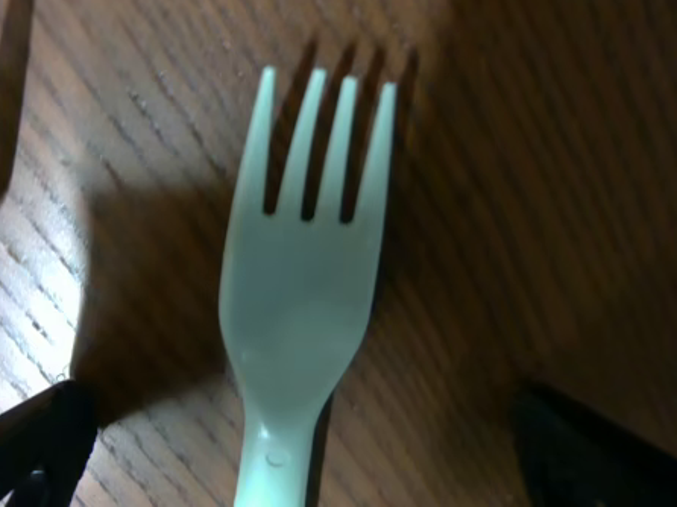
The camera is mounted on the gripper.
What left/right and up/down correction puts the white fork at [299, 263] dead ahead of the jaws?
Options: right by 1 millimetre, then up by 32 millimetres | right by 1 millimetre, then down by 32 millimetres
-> right by 1 millimetre, then up by 32 millimetres
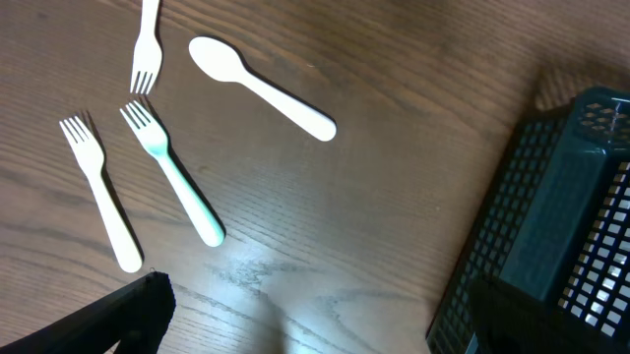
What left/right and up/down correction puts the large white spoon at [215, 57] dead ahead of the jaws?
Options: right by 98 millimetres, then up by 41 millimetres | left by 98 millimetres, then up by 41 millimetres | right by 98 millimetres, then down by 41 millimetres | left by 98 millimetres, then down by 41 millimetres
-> left by 98 millimetres, then up by 41 millimetres
